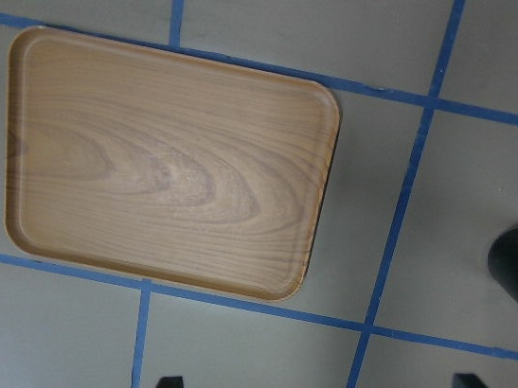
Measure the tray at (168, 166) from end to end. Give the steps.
Actual size ≈ 31.4 cm
Opposite edges: (8, 134), (321, 198)
Size in the image = √((321 - 8)² + (198 - 134)²) = 319 px
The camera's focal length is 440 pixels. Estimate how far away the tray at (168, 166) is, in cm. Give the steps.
Depth = focal length × actual size / size in the image = 440 × 31.4 / 319 = 43.3 cm
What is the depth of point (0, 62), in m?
0.413
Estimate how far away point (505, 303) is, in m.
0.466
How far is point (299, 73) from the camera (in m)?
0.407
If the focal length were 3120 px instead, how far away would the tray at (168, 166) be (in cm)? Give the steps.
Depth = focal length × actual size / size in the image = 3120 × 31.4 / 319 = 307.1 cm
